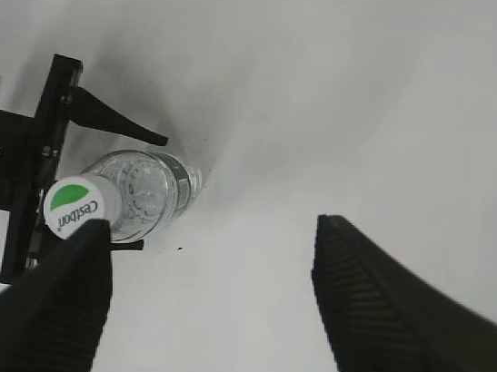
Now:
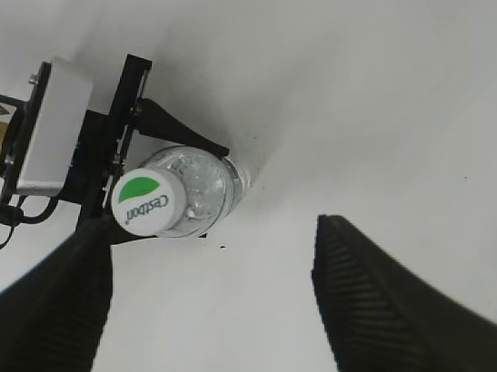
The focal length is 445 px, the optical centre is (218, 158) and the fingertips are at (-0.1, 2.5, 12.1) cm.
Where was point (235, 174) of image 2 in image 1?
[183, 175]
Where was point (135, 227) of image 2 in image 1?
[67, 233]
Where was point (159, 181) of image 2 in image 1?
[88, 188]
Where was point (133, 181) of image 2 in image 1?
[64, 189]
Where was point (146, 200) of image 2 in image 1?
[77, 207]
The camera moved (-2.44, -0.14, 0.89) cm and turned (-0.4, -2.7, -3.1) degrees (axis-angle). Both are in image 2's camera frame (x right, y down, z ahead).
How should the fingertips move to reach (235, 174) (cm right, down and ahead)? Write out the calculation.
Match in image 1: (183, 175)
Lens distortion: small
With the camera's turn undone = (183, 175) rotated by (0.4, 2.7, 3.1) degrees = (203, 171)
Parallax in x = 203 - 235 = -32 px
Pixels from centre = 203 - 218 = -15 px
Depth = (focal length * move right - pixels from centre * move ahead) / parallax = (445 * (-2.44) - (-15) * 0.89) / (-32) = (-1085.8 - (-13.35)) / (-32) = -1072.45 / (-32) = 33.5 cm
Right of the camera = (x - centre x) * depth / focal length = (235 - 218) * 33.5 / 445 = 1.3 cm
Down from the camera = (y - centre y) * depth / focal length = (174 - 158) * 33.5 / 445 = 1.2 cm
Offset = (right, down, depth) - fingertips = (1.3, 1.2, 33.5) - (-0.1, 2.5, 12.1) = (1.4, -1.3, 21.4) cm
Between the fingers? no
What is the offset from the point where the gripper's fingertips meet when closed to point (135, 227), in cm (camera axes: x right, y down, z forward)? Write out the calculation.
Match in image 1: (67, 233)
Lens distortion: small
With the camera's turn undone = (67, 233) rotated by (0.4, 2.7, 3.1) degrees = (87, 221)
Parallax in x = 87 - 135 = -48 px
Pixels from centre = 87 - 218 = -131 px
Depth = (focal length * move right - pixels from centre * move ahead) / parallax = (445 * (-2.44) - (-131) * 0.89) / (-48) = (-1085.8 - (-116.59)) / (-48) = -969.21 / (-48) = 20.2 cm
Right of the camera = (x - centre x) * depth / focal length = (135 - 218) * 20.2 / 445 = -3.8 cm
Down from the camera = (y - centre y) * depth / focal length = (227 - 158) * 20.2 / 445 = 3.1 cm
Offset = (right, down, depth) - fingertips = (-3.8, 3.1, 20.2) - (-0.1, 2.5, 12.1) = (-3.7, 0.6, 8.1) cm
Between the fingers? no
